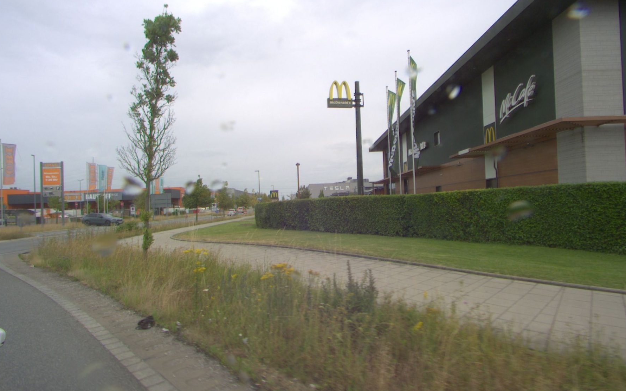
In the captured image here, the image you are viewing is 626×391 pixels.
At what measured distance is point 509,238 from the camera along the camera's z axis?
10214mm

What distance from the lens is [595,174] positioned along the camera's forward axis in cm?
1347

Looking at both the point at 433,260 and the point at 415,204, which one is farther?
the point at 415,204

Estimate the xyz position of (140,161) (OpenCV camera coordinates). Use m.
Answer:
(-3.89, -0.74, 7.73)

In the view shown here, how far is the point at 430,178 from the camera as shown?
31198 mm

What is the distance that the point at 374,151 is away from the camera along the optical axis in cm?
5239

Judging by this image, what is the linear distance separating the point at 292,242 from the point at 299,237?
1614 mm

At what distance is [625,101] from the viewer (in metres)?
13.5

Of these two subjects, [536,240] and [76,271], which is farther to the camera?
[536,240]

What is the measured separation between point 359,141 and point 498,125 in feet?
117

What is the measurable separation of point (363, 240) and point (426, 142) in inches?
869

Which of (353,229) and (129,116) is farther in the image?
(353,229)

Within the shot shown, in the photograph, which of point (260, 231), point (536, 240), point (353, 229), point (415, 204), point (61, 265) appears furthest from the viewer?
point (260, 231)

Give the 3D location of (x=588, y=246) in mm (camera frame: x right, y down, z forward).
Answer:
(6966, 1250, 8777)

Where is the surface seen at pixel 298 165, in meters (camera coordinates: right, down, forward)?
(-1.54, -3.17, 37.82)

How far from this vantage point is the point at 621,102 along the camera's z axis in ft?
44.4

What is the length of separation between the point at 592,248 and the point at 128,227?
23.7 meters

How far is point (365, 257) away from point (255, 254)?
3.25 m

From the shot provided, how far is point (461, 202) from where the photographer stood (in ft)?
36.9

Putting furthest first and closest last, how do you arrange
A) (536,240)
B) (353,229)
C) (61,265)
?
(353,229) > (536,240) > (61,265)

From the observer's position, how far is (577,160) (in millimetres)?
13954

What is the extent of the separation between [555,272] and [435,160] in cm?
2459

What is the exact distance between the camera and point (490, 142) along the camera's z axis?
20.6m
